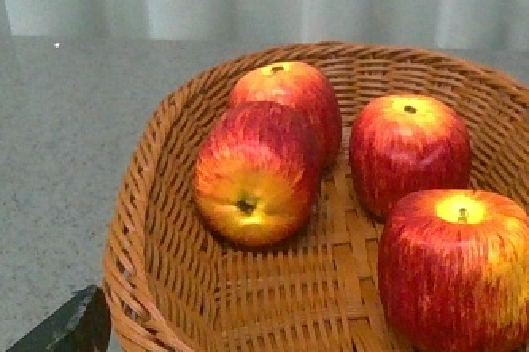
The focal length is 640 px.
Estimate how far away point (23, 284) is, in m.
0.329
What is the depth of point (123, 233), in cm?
26.1
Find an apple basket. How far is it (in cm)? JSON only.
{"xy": [270, 344], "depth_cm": 27.9}
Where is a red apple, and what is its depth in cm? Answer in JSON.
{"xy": [458, 248], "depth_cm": 24.0}
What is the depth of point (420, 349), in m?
0.278
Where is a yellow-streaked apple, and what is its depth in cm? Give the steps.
Pixel: (256, 160)
Edges: (257, 102), (257, 246)
Apparent span = 246 − 102 = 144 px
Physical span ≈ 7.5 cm
Depth = focal length × physical span ÷ apparent span = 640 × 7.5 ÷ 144 = 33.3 cm
